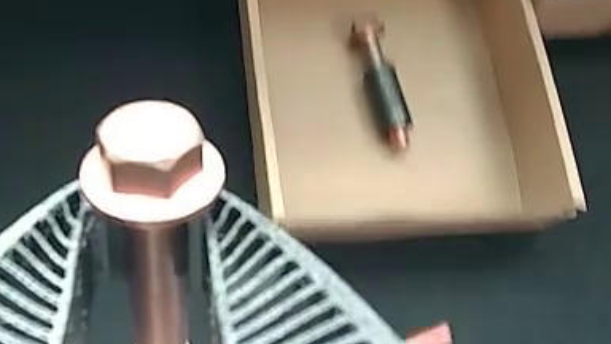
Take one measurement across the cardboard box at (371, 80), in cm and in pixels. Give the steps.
Physical size: about 15.5 cm
Edge pixels: (248, 88), (548, 69)
Apparent size = sqrt((548 - 248)^2 + (88 - 69)^2) = 301 px
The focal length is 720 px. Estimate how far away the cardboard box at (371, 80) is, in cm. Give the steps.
Distance = focal length * physical size / apparent size = 720 * 15.5 / 301 = 37.1 cm
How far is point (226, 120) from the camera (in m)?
0.38
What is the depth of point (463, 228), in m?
0.36
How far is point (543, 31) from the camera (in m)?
0.42
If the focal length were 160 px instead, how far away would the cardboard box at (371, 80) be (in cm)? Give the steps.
Distance = focal length * physical size / apparent size = 160 * 15.5 / 301 = 8.2 cm
